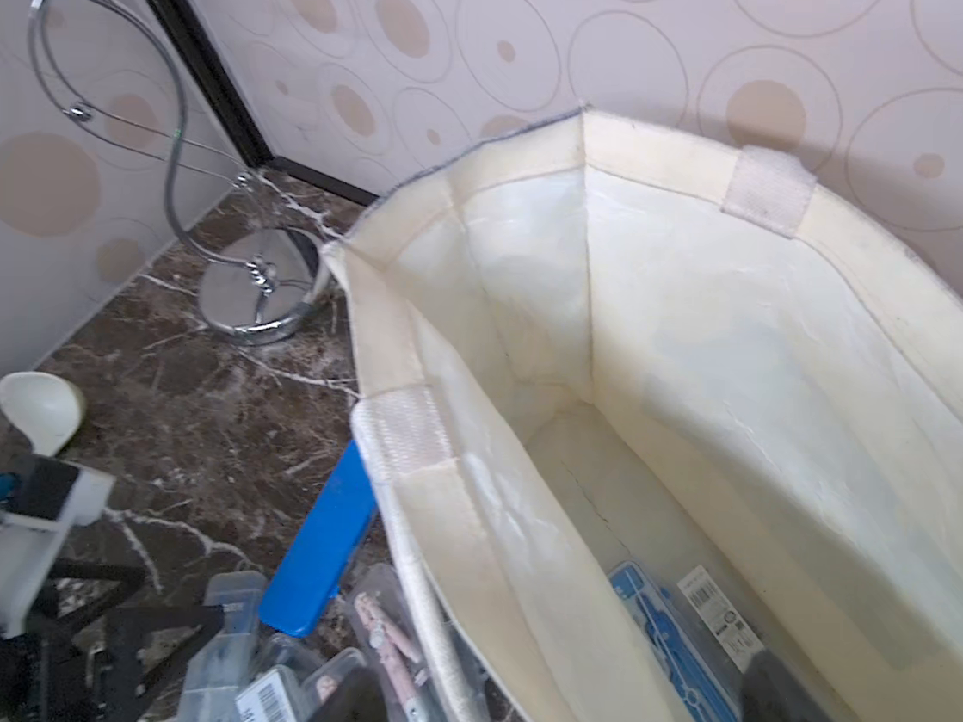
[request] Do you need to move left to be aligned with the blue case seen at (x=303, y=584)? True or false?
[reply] True
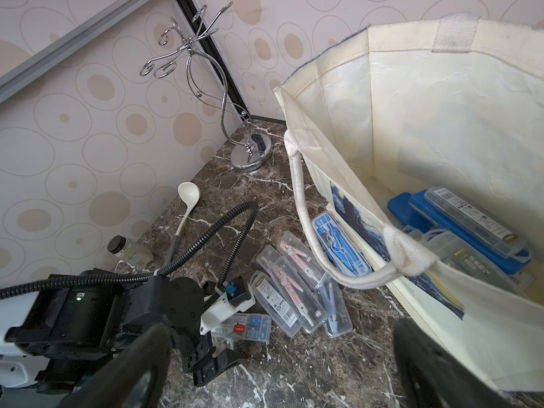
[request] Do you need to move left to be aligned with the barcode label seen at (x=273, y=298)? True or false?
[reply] True
